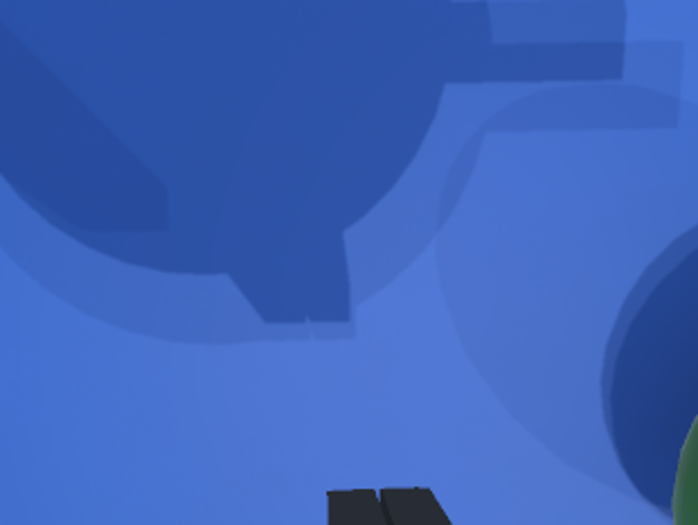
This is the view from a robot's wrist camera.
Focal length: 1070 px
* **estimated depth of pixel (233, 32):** 16 centimetres.
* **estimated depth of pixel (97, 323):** 17 centimetres.
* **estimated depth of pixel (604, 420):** 18 centimetres.
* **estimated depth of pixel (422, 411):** 18 centimetres.
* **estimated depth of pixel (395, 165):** 17 centimetres.
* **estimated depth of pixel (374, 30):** 16 centimetres.
